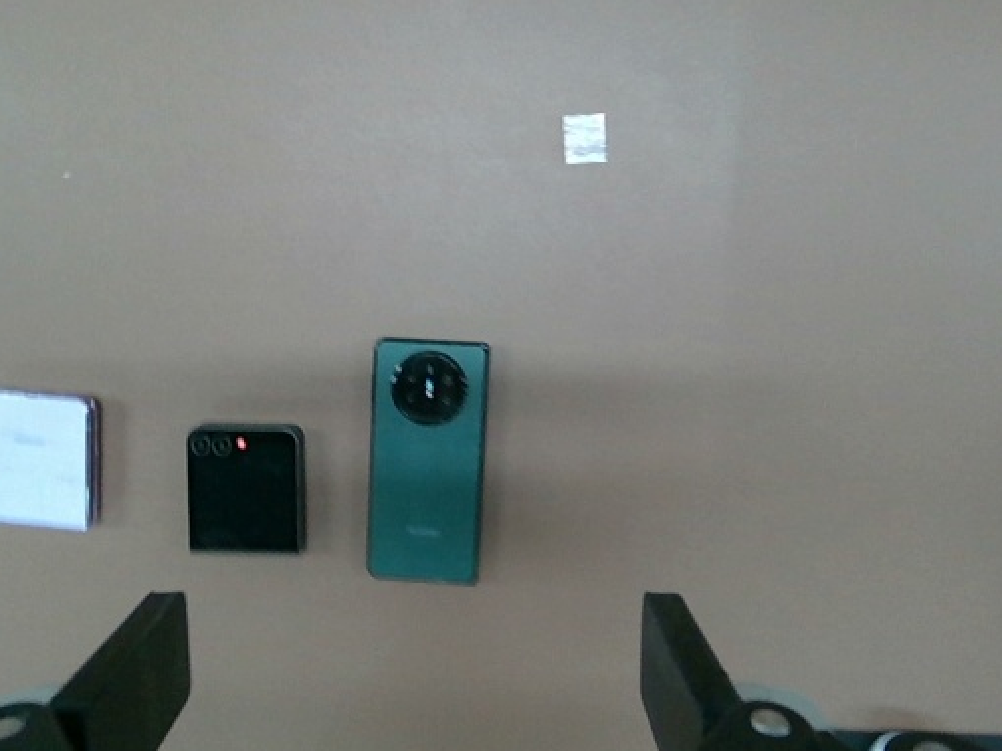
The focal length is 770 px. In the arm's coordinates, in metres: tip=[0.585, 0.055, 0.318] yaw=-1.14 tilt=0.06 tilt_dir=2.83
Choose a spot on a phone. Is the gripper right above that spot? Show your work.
Phone: pixel (428, 381)
Where the gripper would land: (468, 354)
Error right in the image ≈ -0.025 m
Error up in the image ≈ -0.015 m
Image right, in the arm's axes = (cos(yaw), sin(yaw)) = (cos(-1.14), sin(-1.14)) = (0.418, -0.909)
Image up, in the arm's axes = (-sin(yaw), cos(yaw)) = (0.909, 0.418)
Move = error right × image right + error up × image up = -0.025 × (0.418, -0.909) + (-0.015) × (0.909, 0.418) = (-0.024, 0.016) m
Goal = tip + move = (0.585, 0.055) + (-0.024, 0.016) = (0.561, 0.071) m
Distance to move = √((-0.024)² + 0.016²) = 0.029 m
Lined up (within 0.02 m)? 0.029 ≥ 0.02, so no
